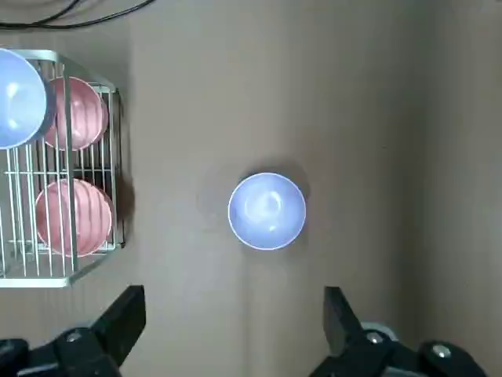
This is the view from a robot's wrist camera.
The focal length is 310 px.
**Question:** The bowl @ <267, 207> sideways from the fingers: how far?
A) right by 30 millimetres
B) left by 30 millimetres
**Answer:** A

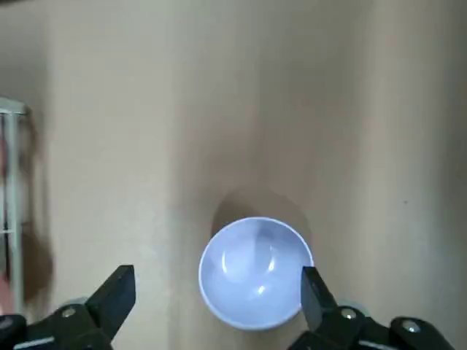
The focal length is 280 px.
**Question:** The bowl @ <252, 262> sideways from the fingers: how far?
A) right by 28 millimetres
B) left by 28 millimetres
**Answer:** A

